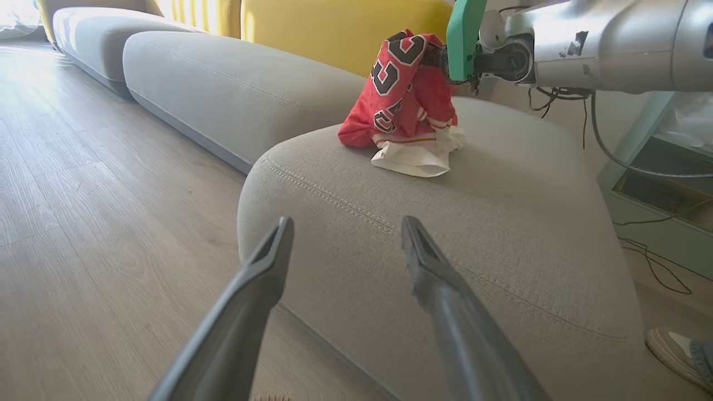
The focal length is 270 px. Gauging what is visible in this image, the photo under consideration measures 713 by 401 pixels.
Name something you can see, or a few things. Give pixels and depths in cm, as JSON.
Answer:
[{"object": "red jersey", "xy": [400, 94], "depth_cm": 35.0}, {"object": "yellow back cushion", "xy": [333, 28], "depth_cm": 117.4}, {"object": "seat", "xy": [501, 223], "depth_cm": 32.9}]

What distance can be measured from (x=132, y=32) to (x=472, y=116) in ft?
5.180

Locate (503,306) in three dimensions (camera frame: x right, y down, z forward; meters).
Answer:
(0.154, 0.117, 0.275)

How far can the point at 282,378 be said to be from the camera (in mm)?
466

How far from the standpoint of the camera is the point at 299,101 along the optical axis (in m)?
0.701

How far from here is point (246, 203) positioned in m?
0.443

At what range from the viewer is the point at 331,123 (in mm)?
738

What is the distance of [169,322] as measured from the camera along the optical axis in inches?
20.04

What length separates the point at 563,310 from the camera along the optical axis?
10.48 inches

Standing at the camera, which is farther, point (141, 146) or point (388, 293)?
point (141, 146)

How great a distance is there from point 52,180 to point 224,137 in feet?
1.715

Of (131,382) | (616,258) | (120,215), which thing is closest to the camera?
(616,258)

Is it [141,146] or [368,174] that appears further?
[141,146]

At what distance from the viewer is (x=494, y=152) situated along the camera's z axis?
1.639 feet

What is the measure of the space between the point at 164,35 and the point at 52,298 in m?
1.074

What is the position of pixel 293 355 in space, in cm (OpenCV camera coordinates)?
(-11.2, 30.2, 50.2)

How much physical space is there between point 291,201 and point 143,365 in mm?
391

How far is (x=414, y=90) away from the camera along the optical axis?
367mm
